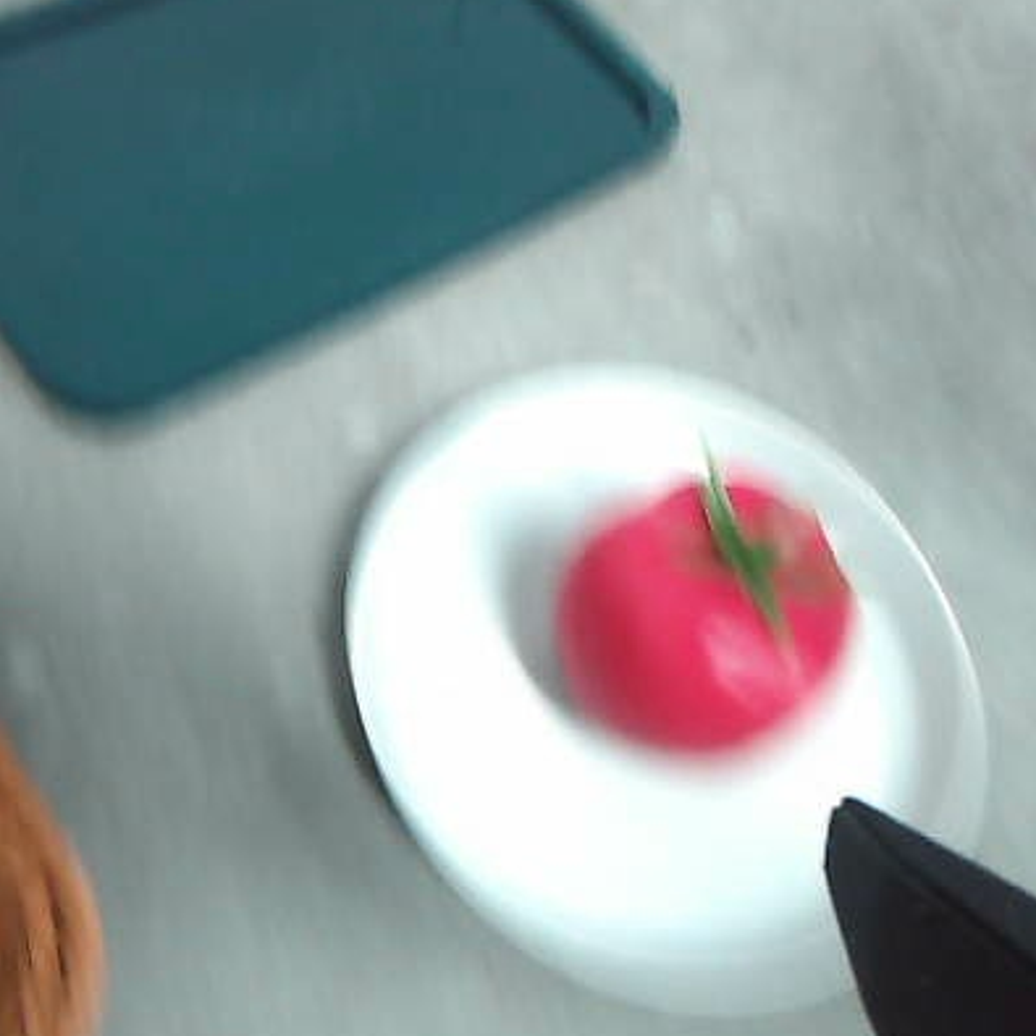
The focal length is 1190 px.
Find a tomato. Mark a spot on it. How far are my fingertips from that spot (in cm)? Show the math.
Where the fingertips would meet: at (404, 838), depth ~ 12.3 cm
Tomato: at (704, 609), depth ~ 29.1 cm
Forward = object depth - fingertip depth = 29.1 - 12.3 = 16.8 cm
Right of the fingertips ~ 7.5 cm
Down from the fingertips ~ -1.6 cm
Distance = sqrt(forward**2 + right**2 + down**2) = sqrt(16.8**2 + 7.5**2 + (-1.6)**2) = 18.5 cm
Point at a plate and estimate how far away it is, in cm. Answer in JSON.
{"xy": [646, 872], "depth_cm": 32.6}
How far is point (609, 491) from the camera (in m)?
0.376
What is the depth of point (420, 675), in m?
0.336
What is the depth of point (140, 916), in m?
0.299
